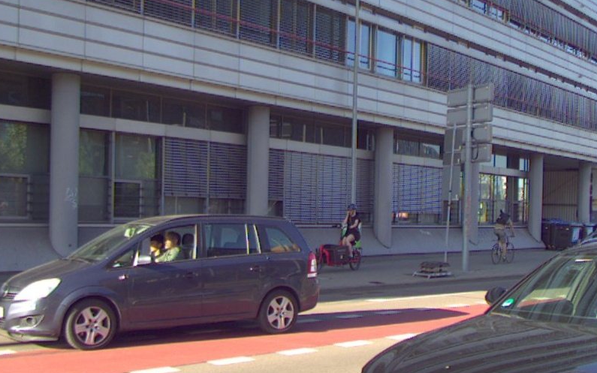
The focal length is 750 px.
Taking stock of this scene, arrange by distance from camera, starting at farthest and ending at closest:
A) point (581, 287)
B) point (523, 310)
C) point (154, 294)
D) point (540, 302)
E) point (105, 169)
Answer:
1. point (105, 169)
2. point (154, 294)
3. point (581, 287)
4. point (540, 302)
5. point (523, 310)

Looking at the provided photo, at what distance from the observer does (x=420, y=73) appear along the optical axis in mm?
26097

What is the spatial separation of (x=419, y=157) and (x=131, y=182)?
11.7m

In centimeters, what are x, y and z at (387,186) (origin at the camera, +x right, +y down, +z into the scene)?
(299, 1, 2495)

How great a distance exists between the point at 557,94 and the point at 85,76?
78.2 feet

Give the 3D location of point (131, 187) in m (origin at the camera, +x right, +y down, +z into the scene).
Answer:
(-4.45, 0.03, 19.76)

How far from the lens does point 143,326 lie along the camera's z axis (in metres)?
9.45

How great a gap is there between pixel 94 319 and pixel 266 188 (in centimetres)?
1203

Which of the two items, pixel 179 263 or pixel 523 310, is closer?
pixel 523 310

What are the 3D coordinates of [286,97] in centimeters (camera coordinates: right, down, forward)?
(-33, -233, 2065)

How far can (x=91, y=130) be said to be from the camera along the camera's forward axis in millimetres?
17723

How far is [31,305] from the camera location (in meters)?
8.67

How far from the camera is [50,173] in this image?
16.3 m

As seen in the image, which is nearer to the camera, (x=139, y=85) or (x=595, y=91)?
(x=139, y=85)

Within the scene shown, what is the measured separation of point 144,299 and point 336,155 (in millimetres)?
15224

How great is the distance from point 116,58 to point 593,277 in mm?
12983

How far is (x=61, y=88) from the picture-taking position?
16151 millimetres

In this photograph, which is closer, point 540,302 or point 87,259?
point 540,302

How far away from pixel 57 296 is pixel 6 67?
888 cm

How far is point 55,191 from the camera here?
1607 centimetres

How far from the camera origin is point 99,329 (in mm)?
8867

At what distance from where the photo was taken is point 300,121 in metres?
22.9

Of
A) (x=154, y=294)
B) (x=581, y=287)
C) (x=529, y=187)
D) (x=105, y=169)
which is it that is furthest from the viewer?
(x=529, y=187)
